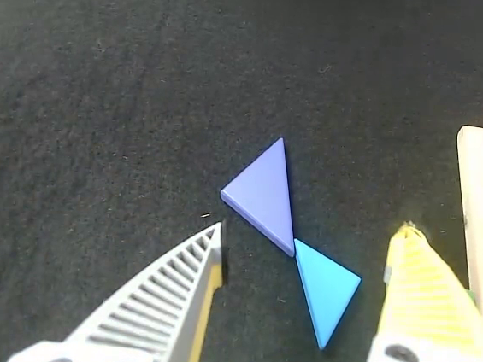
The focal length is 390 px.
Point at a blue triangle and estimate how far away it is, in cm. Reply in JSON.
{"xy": [325, 288], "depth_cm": 17.3}
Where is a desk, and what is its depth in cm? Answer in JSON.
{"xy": [110, 67], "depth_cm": 25.3}
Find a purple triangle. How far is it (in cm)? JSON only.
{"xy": [262, 197], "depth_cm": 19.3}
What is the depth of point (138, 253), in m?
0.19
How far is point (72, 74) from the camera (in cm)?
25.0
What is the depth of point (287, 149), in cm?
21.8
